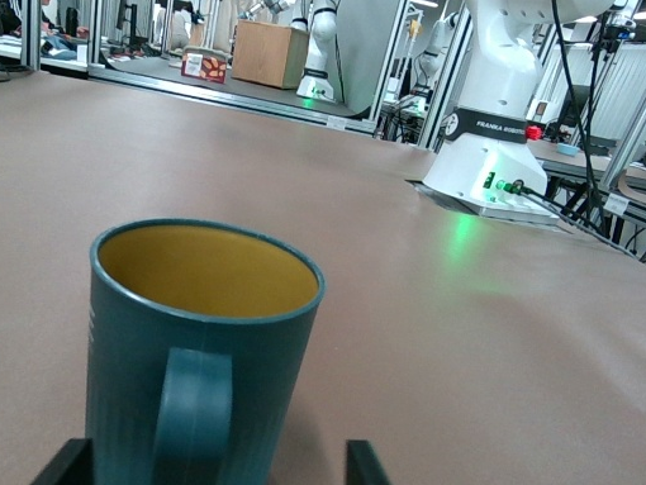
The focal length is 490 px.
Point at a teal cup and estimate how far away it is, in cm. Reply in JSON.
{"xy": [169, 404], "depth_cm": 12.1}
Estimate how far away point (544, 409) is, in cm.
29.8
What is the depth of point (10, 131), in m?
0.690
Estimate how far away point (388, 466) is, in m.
0.229
